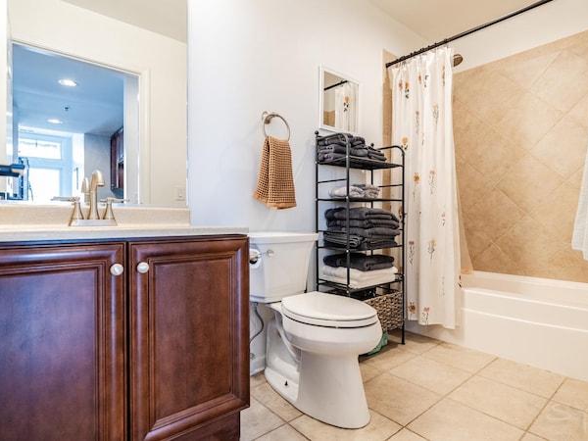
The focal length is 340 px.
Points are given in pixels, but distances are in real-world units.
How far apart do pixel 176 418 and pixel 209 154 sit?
47.4 inches

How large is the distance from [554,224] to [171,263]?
2836 mm

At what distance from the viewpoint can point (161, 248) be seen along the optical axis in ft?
3.66

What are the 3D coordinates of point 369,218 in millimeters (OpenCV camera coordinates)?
(473, -15, 2108)

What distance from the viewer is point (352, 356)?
147 cm

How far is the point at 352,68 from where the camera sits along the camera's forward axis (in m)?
2.49

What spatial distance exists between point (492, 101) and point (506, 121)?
0.22 meters

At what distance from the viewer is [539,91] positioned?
8.79 feet

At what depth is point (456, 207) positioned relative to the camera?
2312mm

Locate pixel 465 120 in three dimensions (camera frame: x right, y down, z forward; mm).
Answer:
(1569, -921, 3108)

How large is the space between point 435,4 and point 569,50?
3.46 feet

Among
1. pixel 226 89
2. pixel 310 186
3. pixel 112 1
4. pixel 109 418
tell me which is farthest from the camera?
pixel 310 186

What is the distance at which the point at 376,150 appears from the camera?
2295 millimetres

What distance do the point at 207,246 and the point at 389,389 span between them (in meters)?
1.24

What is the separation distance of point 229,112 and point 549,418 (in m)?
2.11

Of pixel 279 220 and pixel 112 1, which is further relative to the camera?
pixel 279 220

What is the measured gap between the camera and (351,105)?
2.49m

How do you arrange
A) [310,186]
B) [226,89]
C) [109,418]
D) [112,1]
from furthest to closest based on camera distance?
[310,186] → [226,89] → [112,1] → [109,418]

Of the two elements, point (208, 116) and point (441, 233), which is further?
point (441, 233)

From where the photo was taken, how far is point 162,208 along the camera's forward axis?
1.64 m

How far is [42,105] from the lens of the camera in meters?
1.40

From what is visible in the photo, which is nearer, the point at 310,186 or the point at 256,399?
the point at 256,399

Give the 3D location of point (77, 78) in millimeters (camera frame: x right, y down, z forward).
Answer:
(-929, -609, 1469)
